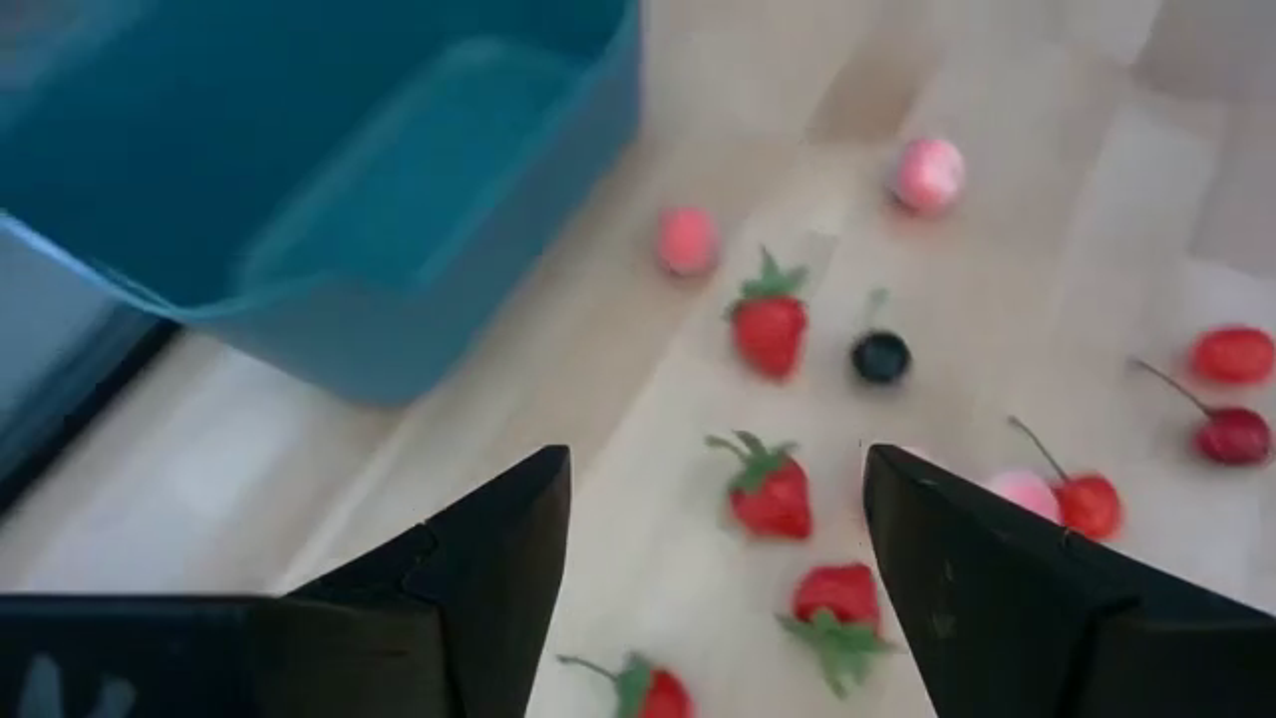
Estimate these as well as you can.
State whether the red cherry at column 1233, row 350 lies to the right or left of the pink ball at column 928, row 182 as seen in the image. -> right
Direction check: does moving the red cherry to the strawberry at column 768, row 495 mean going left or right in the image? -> left
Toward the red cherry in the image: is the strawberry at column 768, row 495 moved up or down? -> up
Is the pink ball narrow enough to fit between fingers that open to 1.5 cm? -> No
